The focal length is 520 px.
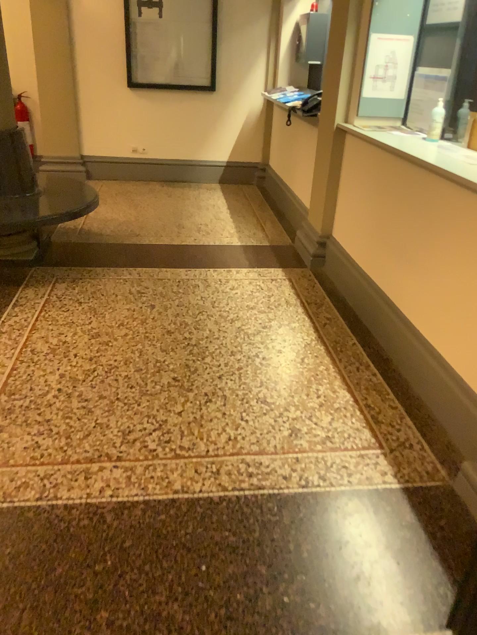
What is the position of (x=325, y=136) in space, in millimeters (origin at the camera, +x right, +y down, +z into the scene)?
(607, -1205, 3625)

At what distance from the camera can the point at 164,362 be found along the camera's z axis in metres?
2.60

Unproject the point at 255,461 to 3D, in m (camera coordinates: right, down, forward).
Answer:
(0.07, 0.57, 1.98)

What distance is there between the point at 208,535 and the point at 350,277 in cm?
209

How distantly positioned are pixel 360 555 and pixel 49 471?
3.60 ft

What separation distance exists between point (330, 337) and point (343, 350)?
5.4 inches

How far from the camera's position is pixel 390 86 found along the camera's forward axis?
325cm

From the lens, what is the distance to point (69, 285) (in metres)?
3.39

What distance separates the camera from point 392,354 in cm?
264

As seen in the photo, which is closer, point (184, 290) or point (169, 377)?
point (169, 377)

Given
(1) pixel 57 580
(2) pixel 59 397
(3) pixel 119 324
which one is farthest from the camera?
(3) pixel 119 324

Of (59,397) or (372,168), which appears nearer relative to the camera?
(59,397)

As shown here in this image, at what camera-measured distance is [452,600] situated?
1454 mm

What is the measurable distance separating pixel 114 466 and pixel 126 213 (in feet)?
10.9

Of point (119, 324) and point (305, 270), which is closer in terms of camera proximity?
point (119, 324)

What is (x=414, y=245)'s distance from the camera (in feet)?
8.42

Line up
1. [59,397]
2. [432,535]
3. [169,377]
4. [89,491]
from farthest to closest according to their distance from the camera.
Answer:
[169,377] > [59,397] > [89,491] > [432,535]

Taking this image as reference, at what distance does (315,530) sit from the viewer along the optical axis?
170 cm

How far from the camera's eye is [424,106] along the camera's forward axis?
10.4 feet

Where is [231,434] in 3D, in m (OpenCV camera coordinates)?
(-0.03, 0.50, 2.12)

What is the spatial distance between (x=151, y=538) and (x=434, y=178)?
74.1 inches

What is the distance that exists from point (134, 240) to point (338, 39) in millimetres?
2058

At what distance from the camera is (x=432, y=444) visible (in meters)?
2.14
